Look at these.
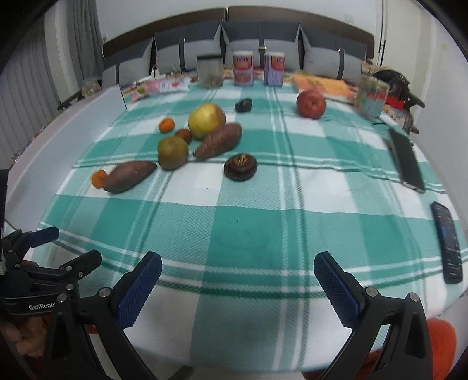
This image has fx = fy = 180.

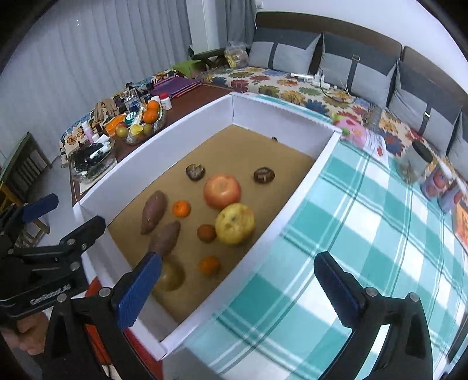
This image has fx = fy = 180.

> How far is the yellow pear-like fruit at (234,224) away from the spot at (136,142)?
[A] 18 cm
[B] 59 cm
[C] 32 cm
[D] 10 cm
B
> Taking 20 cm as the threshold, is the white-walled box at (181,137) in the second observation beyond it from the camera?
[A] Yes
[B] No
A
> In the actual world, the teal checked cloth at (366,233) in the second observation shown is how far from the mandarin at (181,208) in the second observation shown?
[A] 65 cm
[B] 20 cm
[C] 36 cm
C
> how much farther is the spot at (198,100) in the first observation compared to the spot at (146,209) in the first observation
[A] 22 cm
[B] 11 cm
A
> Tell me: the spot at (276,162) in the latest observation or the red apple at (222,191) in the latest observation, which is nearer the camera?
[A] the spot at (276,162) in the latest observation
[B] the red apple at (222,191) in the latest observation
B
